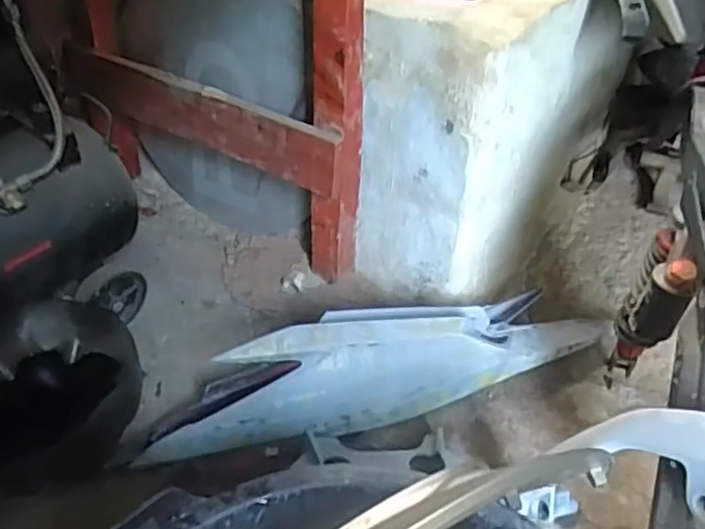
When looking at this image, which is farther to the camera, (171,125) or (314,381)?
(171,125)

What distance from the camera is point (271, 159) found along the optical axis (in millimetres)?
952

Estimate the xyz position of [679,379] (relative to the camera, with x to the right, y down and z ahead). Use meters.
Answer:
(0.325, 0.114, 0.661)

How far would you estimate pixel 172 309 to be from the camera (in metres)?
1.05

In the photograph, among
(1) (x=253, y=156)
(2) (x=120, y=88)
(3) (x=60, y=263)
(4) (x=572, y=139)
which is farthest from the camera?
(4) (x=572, y=139)

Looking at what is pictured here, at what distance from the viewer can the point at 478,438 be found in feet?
2.95

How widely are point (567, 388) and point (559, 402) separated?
2.8 cm

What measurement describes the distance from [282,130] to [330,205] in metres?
0.13

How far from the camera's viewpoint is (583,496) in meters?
0.84

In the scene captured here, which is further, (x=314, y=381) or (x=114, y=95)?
(x=114, y=95)

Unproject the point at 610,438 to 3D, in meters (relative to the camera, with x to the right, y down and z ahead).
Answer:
(0.264, 0.178, 0.680)

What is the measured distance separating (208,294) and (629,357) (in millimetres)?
646

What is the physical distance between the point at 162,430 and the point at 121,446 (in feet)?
0.18

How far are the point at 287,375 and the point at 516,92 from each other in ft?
1.49

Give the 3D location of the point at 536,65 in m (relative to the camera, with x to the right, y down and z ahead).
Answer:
(0.236, -0.256, 0.852)

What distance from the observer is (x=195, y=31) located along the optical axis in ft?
3.33

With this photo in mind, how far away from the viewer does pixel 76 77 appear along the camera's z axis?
1169 millimetres

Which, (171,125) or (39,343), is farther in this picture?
(171,125)

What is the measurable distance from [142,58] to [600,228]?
2.830ft

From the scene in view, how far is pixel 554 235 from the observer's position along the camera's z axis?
3.945 feet

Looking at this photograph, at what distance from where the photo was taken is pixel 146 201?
1.23 meters

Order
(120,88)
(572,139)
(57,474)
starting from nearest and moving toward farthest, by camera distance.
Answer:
(57,474)
(120,88)
(572,139)

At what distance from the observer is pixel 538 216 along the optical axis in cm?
120.9
